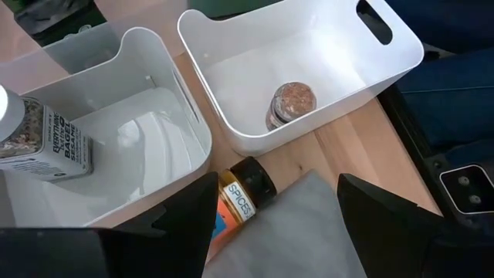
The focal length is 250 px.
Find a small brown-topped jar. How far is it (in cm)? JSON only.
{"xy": [292, 104], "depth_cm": 22.3}
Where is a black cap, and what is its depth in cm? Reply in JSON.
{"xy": [255, 181], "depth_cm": 21.1}
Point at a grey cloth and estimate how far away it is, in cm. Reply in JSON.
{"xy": [309, 224], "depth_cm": 22.6}
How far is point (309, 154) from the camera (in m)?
0.271
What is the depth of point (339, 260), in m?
0.213
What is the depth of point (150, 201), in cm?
19.4
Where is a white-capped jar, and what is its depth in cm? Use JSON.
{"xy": [38, 143], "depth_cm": 17.4}
